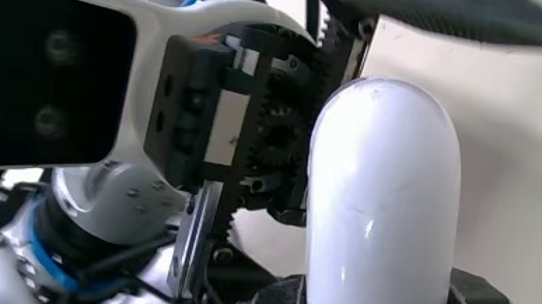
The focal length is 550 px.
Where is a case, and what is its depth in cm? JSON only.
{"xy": [378, 233], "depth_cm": 7.3}
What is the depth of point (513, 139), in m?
0.21
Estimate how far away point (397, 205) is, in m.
0.07
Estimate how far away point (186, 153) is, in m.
0.14
